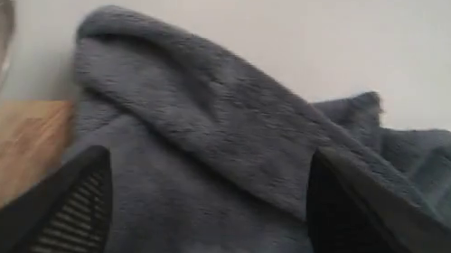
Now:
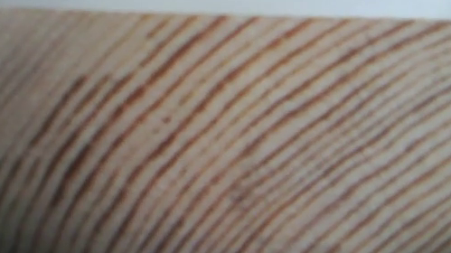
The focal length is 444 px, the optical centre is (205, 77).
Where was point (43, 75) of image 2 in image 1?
[15, 120]
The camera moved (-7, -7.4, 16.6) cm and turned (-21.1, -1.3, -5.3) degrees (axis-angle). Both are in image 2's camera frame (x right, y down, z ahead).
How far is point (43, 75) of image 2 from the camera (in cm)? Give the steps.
Same point in image 1: (15, 120)
Lens distortion: small
Without the rotation = (15, 120) rotated by (21.1, 1.3, 5.3) degrees = (24, -64)
Shift in y = -64 - 75 = -139 px
Pixels from centre = -64 - 77 = -141 px
Depth = (focal length * move down - pixels from centre * move ahead) / shift = (444 * (-7.4) - (-141) * 16.6) / (-139) = (-3285.6 - (-2340.6)) / (-139) = -945 / (-139) = 6.8 cm
